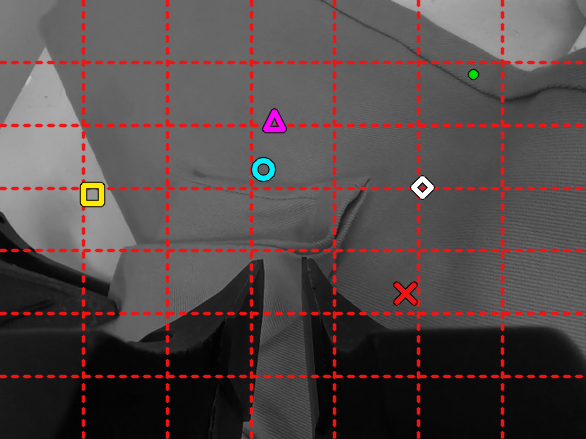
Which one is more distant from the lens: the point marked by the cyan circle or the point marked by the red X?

point marked by the cyan circle

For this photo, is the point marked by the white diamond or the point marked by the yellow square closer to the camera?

point marked by the white diamond

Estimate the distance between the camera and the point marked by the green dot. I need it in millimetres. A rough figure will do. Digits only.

179

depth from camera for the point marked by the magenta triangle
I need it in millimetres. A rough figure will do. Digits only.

239

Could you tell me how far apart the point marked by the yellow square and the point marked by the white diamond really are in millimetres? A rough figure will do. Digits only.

292

